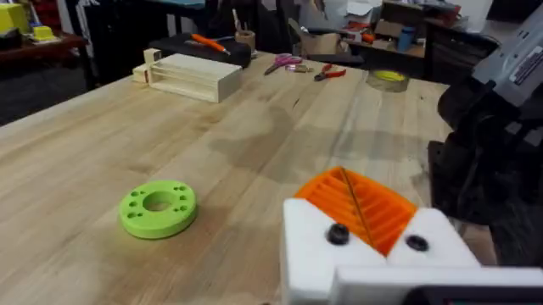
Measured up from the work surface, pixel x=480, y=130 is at eleven centimetres.
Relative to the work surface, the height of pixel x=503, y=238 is zero centimetres.
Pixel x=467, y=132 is ten centimetres above the work surface.
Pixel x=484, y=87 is sixteen centimetres above the work surface.
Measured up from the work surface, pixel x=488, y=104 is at fourteen centimetres.
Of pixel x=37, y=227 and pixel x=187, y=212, pixel x=187, y=212 is higher.
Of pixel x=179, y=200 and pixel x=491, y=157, pixel x=491, y=157 is higher.
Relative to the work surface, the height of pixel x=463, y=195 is two centimetres.
